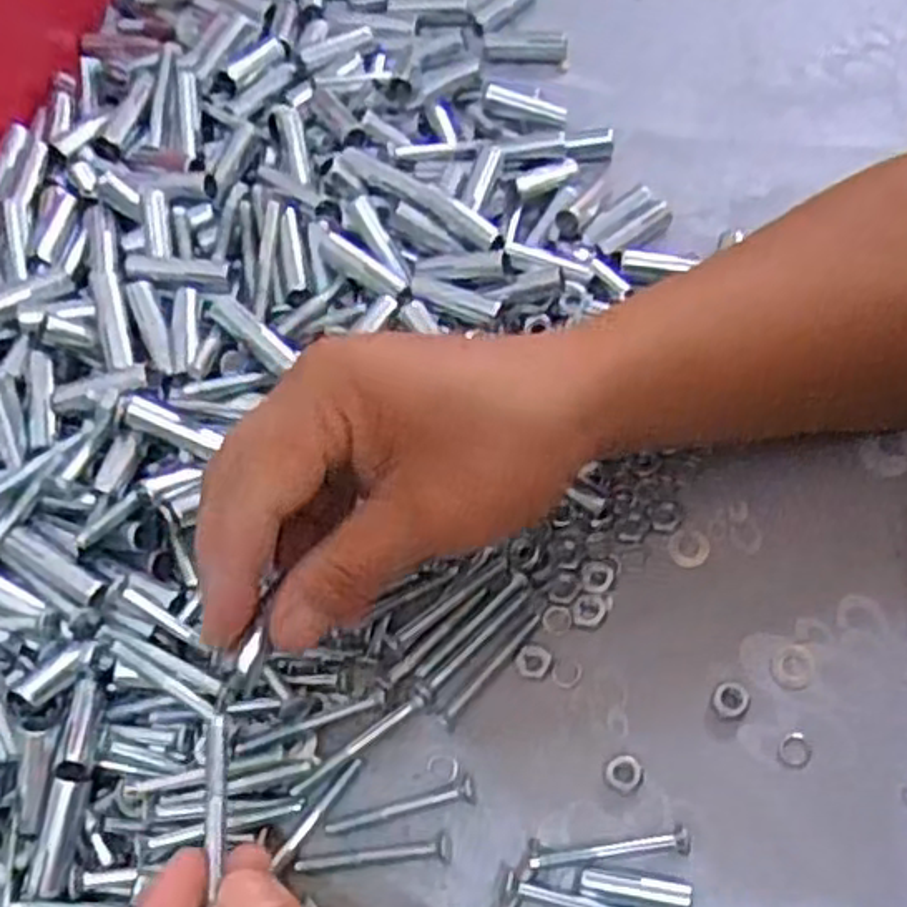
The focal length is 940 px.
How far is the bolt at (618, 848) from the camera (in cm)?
32.9
